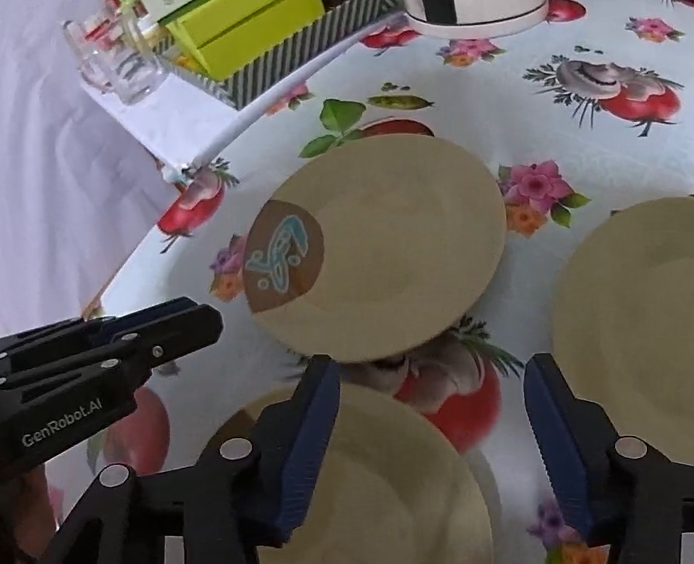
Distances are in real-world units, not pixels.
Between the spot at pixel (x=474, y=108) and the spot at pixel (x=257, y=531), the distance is 287 millimetres.
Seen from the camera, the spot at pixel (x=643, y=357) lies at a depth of 154 millimetres.
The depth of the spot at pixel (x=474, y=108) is 278 millimetres.
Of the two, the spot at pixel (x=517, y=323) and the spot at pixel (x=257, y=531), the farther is the spot at pixel (x=517, y=323).
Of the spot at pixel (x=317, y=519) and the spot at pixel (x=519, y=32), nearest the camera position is the spot at pixel (x=317, y=519).
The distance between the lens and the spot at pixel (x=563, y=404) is 87 millimetres.
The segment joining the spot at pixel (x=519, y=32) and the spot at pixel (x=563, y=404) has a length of 356 millimetres.
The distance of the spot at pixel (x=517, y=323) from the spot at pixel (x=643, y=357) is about 63 millimetres.
